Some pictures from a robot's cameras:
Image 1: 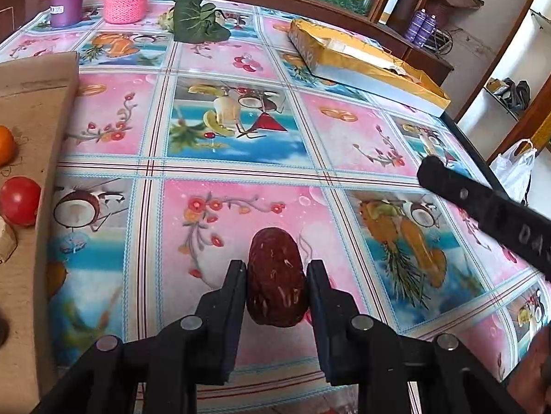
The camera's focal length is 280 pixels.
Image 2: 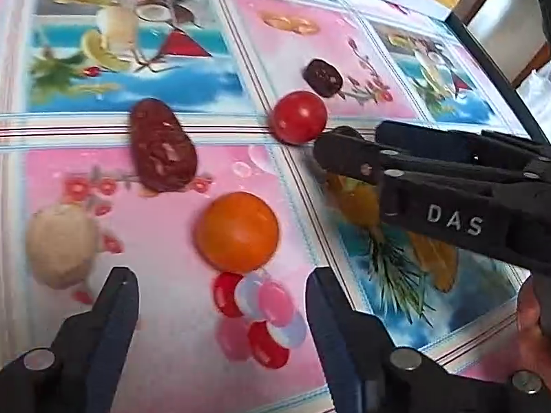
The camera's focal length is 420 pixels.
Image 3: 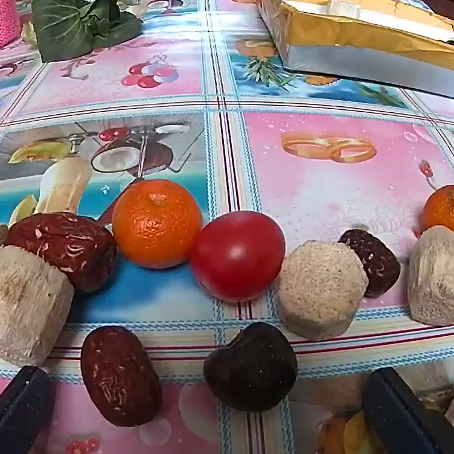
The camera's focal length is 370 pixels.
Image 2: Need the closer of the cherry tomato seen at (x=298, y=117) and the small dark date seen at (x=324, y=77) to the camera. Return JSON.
{"result": "cherry tomato"}
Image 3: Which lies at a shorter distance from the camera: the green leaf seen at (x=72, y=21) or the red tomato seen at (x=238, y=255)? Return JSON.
{"result": "red tomato"}
